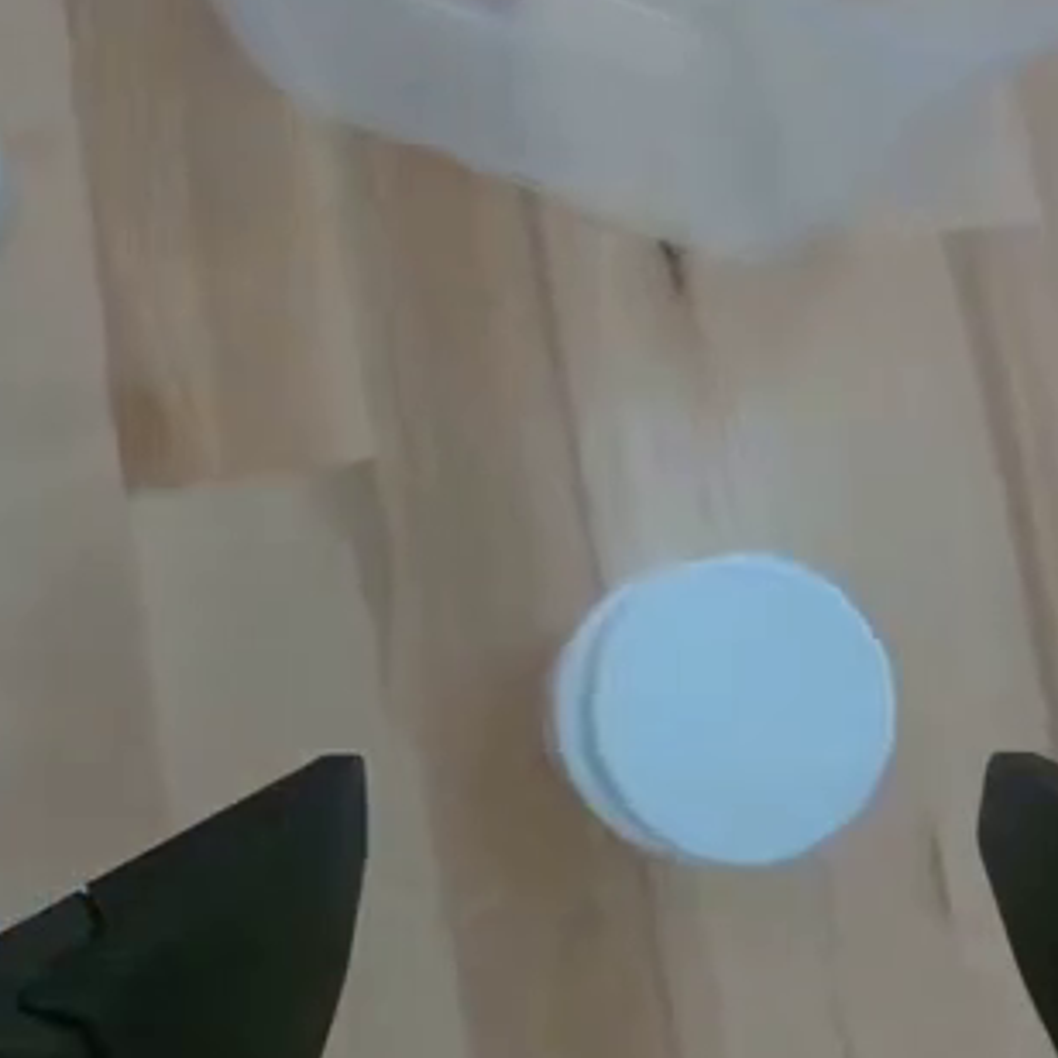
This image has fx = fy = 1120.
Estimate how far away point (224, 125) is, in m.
0.199
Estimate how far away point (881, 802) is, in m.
0.197
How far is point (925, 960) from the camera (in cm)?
19.6
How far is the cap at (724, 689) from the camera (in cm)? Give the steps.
Actual span ≈ 3.5 cm
Edge pixels: (724, 558), (724, 863)
Span in pixels = 863 - 558 = 305 px
Depth = focal length · actual span / span in pixels = 1120 · 3.5 / 305 = 12.9 cm
